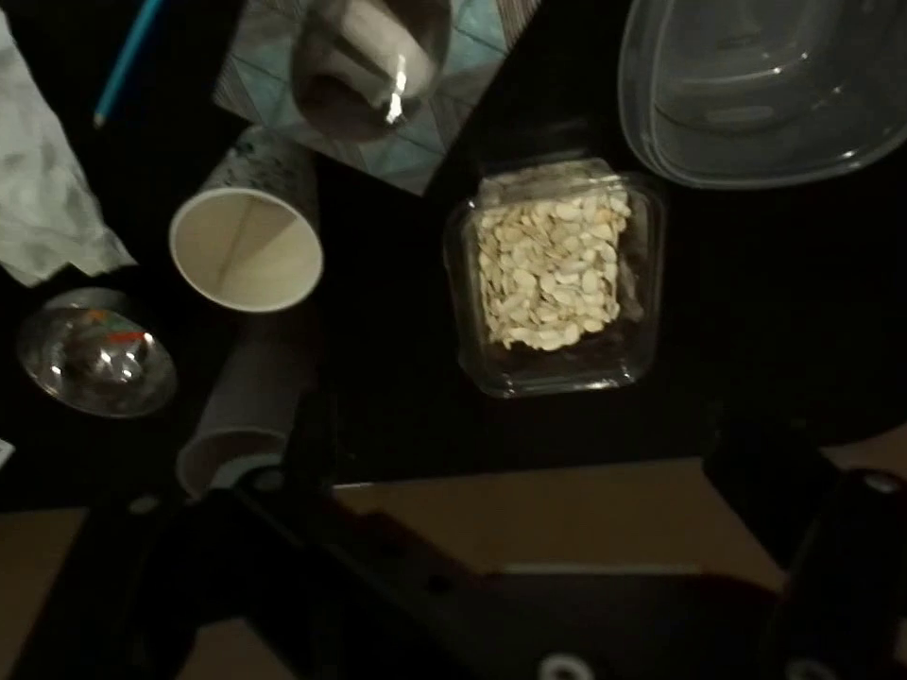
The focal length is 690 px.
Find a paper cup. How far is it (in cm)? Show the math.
Pixel: (246, 248)
Edge pixels: (206, 296), (313, 170)
Size in the image = sqrt((313 - 206)^2 + (296 - 170)^2) = 165 px
Actual size ≈ 10.5 cm
Depth = focal length * actual size / size in the image = 690 * 10.5 / 165 = 43.9 cm
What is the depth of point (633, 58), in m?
0.360
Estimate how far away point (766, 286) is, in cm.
55.5
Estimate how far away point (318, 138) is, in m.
0.337
